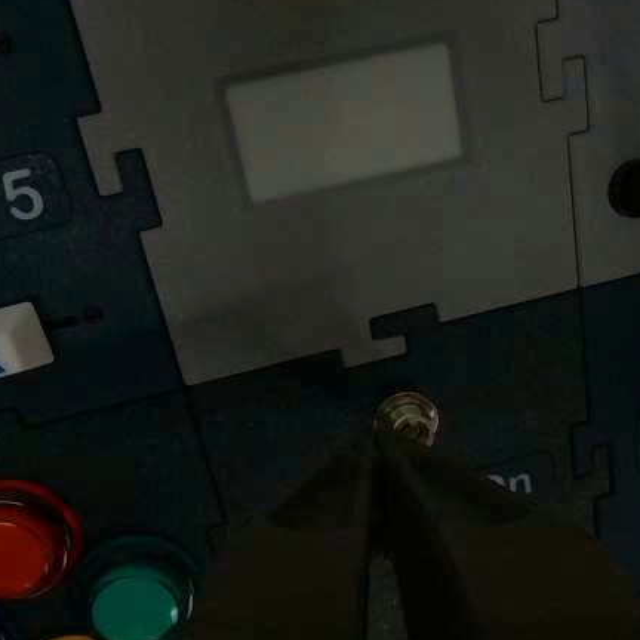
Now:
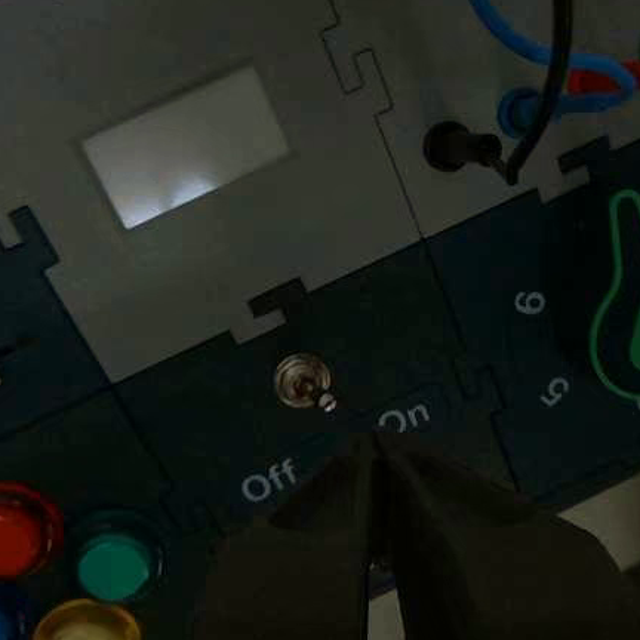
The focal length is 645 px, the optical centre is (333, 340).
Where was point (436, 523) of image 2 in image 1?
on the gripper
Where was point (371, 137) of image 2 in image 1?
[555, 158]
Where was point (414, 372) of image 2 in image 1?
[529, 436]
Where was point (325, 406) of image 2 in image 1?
hidden
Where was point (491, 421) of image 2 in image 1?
[594, 505]
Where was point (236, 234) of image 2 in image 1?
[377, 238]
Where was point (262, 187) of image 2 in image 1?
[421, 189]
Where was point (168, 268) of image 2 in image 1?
[288, 262]
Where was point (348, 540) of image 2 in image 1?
on the gripper
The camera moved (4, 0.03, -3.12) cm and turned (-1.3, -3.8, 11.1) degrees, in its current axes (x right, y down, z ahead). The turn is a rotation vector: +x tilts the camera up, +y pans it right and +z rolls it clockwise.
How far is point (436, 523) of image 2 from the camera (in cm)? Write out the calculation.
Same point in image 1: it moves with the camera, so can't triangulate
Depth by eye: about 9.1 cm
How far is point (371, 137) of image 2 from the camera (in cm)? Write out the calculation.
Same point in image 1: (555, 158)
Lens distortion: small
With the camera's turn undone = (555, 158) rotated by (1.3, 3.8, -11.1) degrees = (563, 93)
Shift in x = 563 - 371 = 192 px
Pixels from centre = 563 - 333 = 230 px
Depth = (focal length * move right - pixels from centre * move ahead) / shift = (645 * 4 - 230 * (-3.12)) / 192 = (2580 - (-717.6)) / 192 = 3297.6 / 192 = 17.2 cm
